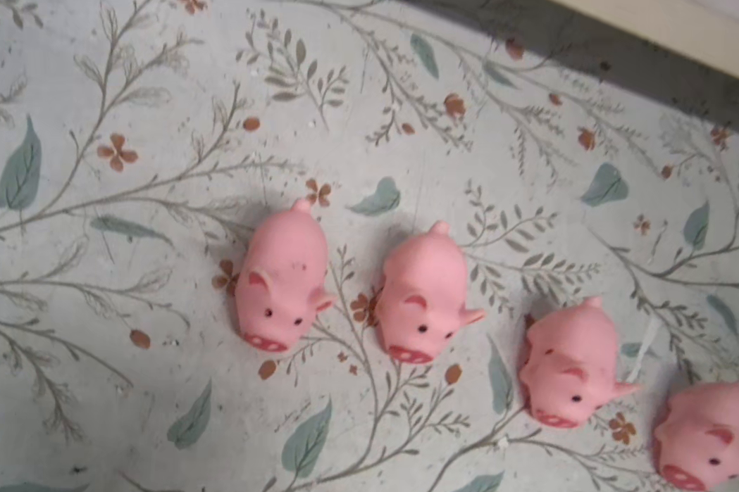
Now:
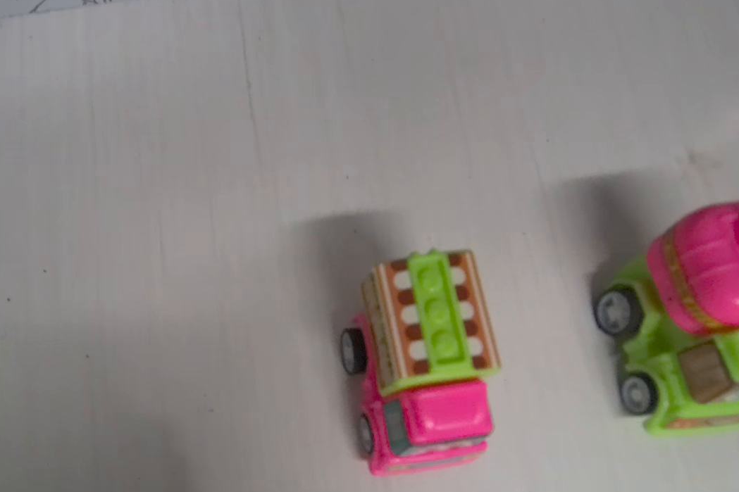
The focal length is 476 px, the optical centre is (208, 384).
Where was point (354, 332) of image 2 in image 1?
out of view
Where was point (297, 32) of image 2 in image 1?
out of view
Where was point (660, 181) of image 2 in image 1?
out of view
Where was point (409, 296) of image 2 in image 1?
out of view
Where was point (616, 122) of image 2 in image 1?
out of view
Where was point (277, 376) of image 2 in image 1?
out of view
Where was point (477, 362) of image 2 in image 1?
out of view
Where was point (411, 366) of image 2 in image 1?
out of view
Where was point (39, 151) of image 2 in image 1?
out of view
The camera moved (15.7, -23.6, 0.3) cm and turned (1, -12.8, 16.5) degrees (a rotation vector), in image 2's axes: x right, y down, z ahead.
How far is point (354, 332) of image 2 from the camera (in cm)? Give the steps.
In image 1: out of view, so can't triangulate
Depth by eye ≈ 13.5 cm
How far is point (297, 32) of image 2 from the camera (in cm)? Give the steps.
In image 1: out of view, so can't triangulate
Depth by eye ≈ 16.7 cm
